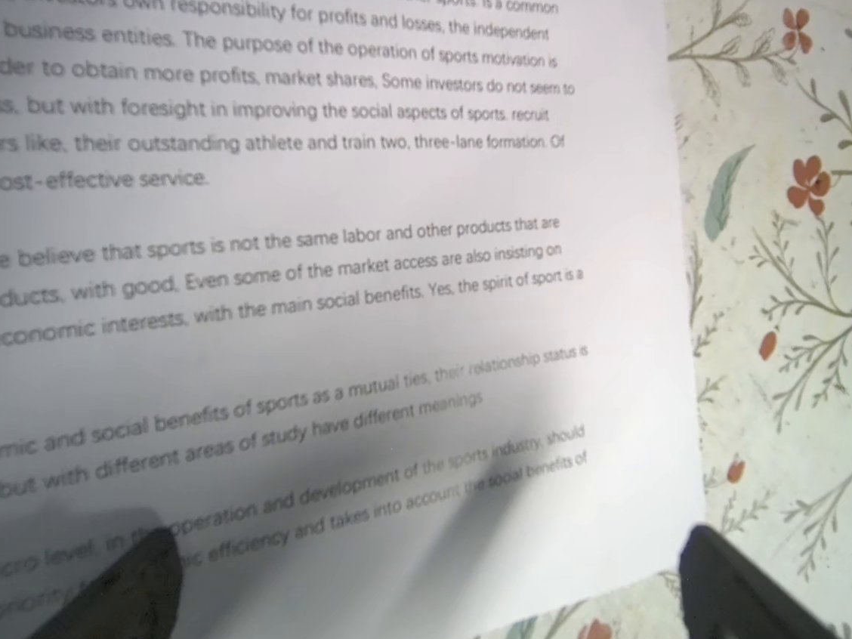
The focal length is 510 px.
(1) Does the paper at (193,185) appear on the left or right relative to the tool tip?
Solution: left
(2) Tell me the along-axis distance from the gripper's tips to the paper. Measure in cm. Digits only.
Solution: 3.5
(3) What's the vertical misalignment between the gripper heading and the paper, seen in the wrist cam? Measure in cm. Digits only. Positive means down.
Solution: -5.6
